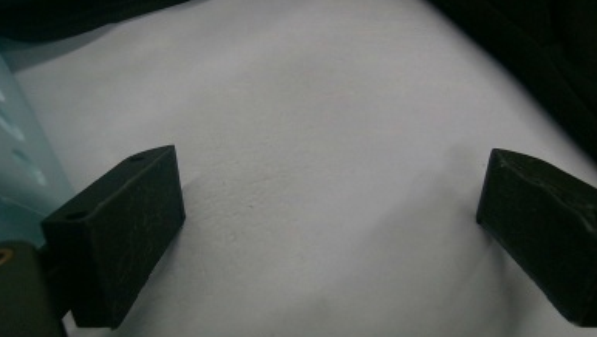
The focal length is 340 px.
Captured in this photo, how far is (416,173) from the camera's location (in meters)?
0.105

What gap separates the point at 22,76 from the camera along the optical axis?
122 millimetres

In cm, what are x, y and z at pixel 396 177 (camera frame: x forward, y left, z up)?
(10.5, -3.1, -0.3)

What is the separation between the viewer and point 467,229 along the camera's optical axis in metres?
0.097

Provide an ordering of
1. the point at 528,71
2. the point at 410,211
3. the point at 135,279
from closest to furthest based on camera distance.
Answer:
the point at 135,279 → the point at 410,211 → the point at 528,71

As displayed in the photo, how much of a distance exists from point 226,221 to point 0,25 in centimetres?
11.2

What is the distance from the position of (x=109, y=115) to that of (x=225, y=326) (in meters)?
0.079

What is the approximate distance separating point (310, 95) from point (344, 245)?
0.176 feet

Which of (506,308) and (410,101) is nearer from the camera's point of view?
(506,308)

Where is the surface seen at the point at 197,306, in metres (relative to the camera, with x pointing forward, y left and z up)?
(0.089, 0.027, -0.037)

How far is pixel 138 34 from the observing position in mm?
130

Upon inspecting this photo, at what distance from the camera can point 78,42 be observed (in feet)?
0.423

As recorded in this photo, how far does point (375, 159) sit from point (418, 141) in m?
0.017

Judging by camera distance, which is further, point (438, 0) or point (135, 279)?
point (438, 0)

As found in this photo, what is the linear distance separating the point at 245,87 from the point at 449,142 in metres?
0.073

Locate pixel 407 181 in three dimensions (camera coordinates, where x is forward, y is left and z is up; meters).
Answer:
(0.104, -0.034, -0.004)

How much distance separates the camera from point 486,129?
112mm

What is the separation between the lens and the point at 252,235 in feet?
0.319

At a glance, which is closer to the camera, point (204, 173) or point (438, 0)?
point (204, 173)

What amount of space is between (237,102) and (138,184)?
0.054 metres

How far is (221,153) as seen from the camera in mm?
109

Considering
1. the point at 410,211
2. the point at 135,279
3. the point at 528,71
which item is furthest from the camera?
the point at 528,71

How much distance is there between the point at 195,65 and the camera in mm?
124
